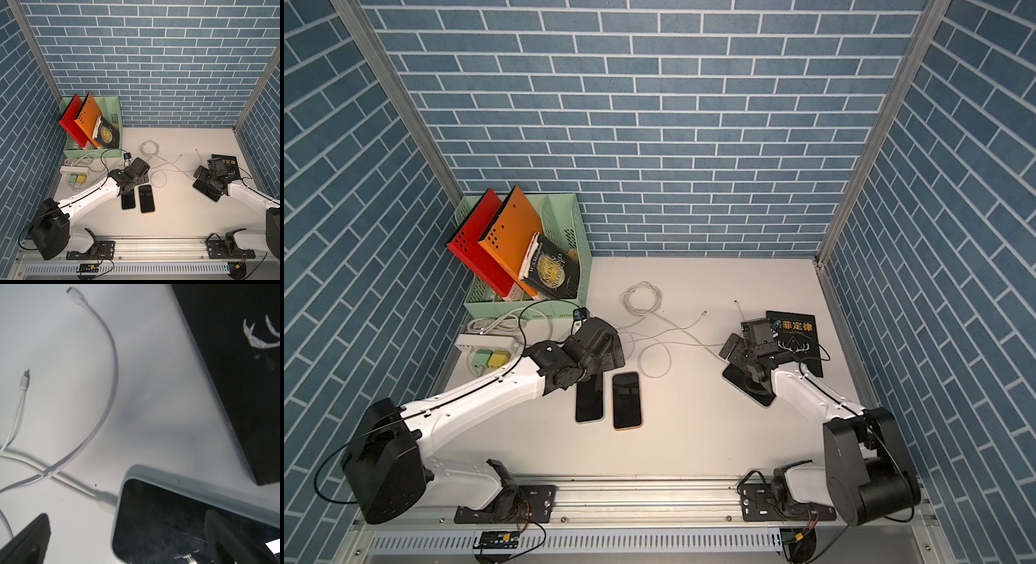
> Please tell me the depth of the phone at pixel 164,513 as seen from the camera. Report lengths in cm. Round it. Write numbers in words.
Fourteen centimetres.
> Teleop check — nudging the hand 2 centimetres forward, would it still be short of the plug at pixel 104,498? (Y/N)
Y.
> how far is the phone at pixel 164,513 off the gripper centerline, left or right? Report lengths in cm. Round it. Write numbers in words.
Four centimetres to the right.
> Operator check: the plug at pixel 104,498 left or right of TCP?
Left.
